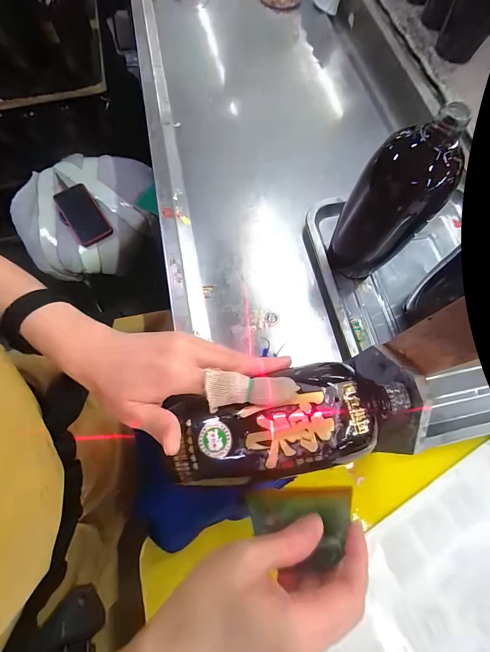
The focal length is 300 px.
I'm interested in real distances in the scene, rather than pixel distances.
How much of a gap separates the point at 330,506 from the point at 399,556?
13.4cm

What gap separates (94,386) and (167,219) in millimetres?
282

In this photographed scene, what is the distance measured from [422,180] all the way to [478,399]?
10.49 inches

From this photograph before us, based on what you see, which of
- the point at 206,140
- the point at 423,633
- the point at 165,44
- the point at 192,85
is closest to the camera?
the point at 423,633

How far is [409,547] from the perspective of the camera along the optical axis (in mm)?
296

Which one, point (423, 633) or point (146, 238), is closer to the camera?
point (423, 633)

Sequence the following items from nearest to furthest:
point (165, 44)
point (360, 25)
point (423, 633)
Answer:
point (423, 633) → point (360, 25) → point (165, 44)

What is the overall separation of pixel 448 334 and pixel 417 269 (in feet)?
0.82

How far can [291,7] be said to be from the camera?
68.9 centimetres

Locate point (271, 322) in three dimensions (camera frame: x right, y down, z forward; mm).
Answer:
(35, -4, 387)

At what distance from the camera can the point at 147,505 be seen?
0.886ft

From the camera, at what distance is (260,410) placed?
0.734ft

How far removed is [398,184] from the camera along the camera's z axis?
0.957ft

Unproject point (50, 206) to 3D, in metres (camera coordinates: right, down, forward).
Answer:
(-0.502, -0.309, 0.766)

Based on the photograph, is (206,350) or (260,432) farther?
(206,350)

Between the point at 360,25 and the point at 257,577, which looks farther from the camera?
the point at 360,25

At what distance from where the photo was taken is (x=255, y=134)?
3.585ft

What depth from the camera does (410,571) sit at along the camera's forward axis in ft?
0.95

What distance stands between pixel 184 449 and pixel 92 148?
41.96 inches

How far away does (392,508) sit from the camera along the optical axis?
0.31m

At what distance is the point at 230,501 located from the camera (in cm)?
27.3

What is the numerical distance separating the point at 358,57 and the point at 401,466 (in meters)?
0.96

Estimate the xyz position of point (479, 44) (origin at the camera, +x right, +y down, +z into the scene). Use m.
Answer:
(0.431, -0.517, 0.543)
